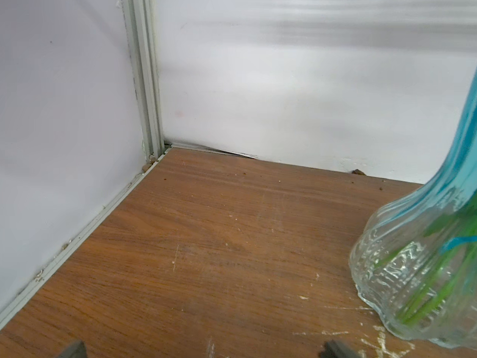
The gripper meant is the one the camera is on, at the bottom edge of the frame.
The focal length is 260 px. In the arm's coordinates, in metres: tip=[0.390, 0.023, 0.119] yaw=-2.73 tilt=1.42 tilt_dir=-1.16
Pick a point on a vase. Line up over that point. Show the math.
Vase: pixel (445, 252)
Where the gripper would land: below the image
Offset right in the image: about 0.165 m
Offset up in the image: about 0.075 m
Image right, in the arm's axes = (cos(yaw), sin(yaw)) = (cos(-2.73), sin(-2.73)) = (-0.916, -0.400)
Image up, in the arm's axes = (-sin(yaw), cos(yaw)) = (0.400, -0.916)
Move = offset right * image right + offset up * image up = 0.165 * (-0.916, -0.400) + 0.075 * (0.400, -0.916) = (-0.121, -0.135) m
New position = tip + move = (0.390, 0.023) + (-0.121, -0.135) = (0.269, -0.112) m
Length of the move = sqrt((-0.121)^2 + (-0.135)^2) = 0.181 m
Already lined up (within 0.02 m)? 0.181 >= 0.02, so no
